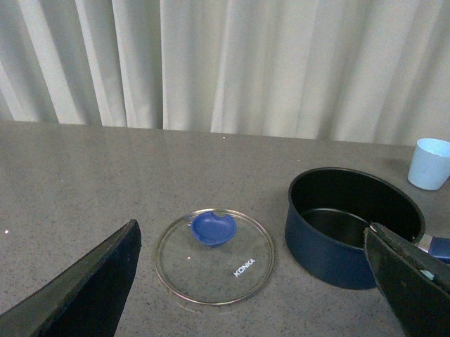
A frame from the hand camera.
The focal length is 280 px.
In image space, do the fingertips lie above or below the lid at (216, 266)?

above

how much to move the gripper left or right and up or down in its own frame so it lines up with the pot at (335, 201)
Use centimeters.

17.9 to the right, 20.9 down

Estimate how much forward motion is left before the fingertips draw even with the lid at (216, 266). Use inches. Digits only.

7.4

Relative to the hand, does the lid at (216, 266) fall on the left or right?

left

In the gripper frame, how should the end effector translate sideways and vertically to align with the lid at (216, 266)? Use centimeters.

1.9 to the left, 23.2 down

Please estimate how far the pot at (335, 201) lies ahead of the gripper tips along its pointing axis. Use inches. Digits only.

12.1

